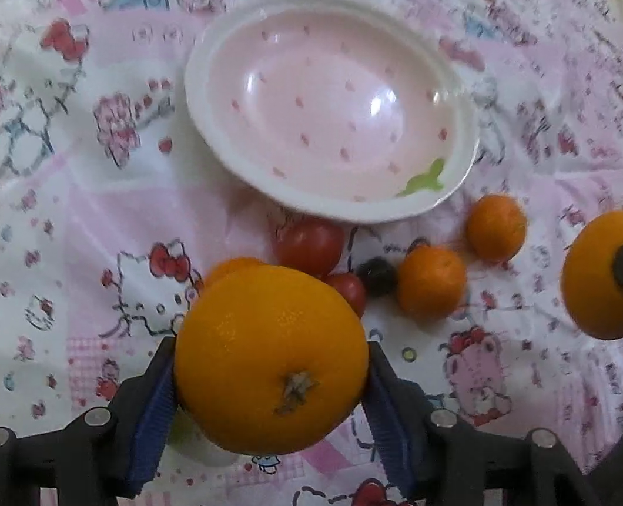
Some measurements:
**Depth of pixel column 346, row 103 from the viewer?
A) 52 centimeters
B) 24 centimeters
C) 36 centimeters
D) 77 centimeters**
B

**is pixel column 146, row 70 nearer to camera compared to pixel column 3, row 213
A) Yes
B) No**
B

**At what distance from the camera does pixel column 228, row 225 appear?
A) 13 centimeters
B) 20 centimeters**
B

**How far back from the lens is pixel column 504, row 233?
A) 12 centimeters
B) 21 centimeters**
B

